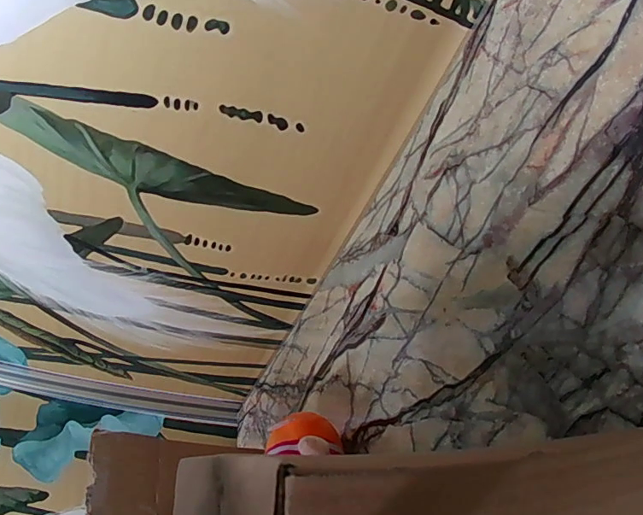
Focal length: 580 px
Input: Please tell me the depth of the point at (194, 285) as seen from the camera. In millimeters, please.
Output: I'd estimate 712 millimetres.
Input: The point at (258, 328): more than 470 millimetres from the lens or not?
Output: Yes.
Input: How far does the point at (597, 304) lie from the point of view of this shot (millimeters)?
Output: Roughly 264 millimetres.
